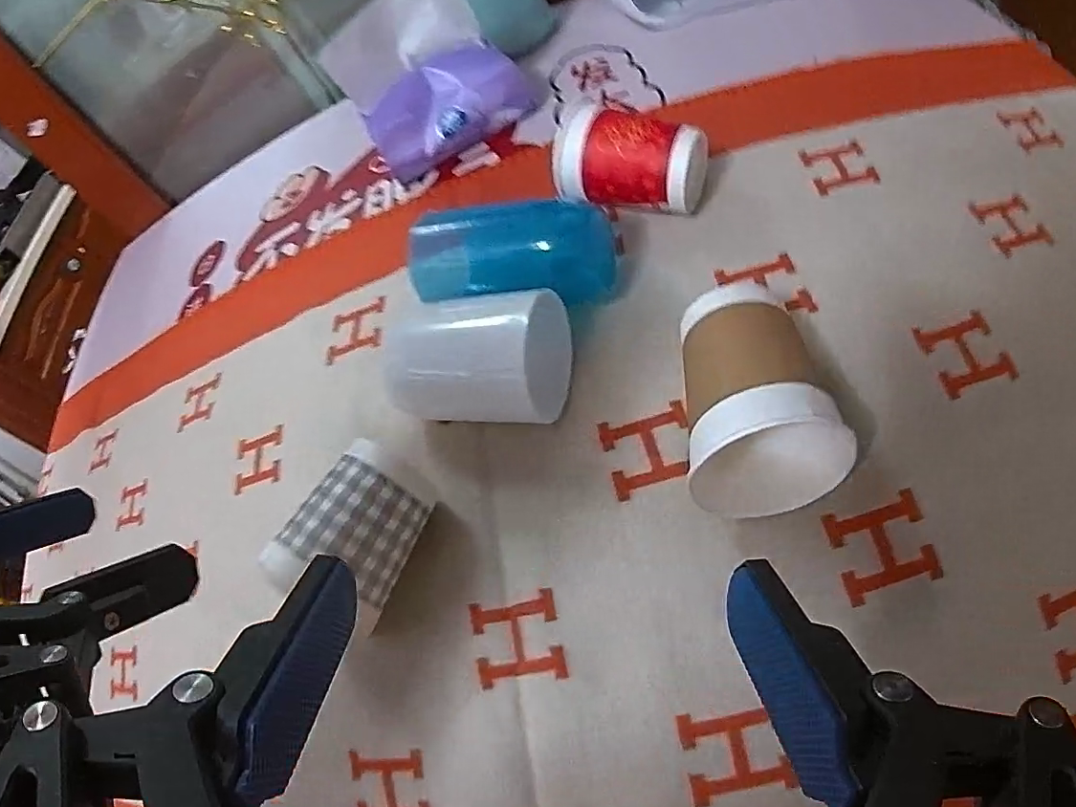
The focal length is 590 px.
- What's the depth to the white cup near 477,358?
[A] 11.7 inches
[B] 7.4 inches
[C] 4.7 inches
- [A]
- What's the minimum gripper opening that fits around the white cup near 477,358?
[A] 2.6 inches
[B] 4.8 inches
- [A]
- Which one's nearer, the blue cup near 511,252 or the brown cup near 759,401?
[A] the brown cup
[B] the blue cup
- [A]
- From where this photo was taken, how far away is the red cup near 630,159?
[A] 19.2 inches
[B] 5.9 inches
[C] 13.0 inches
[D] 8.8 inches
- [C]
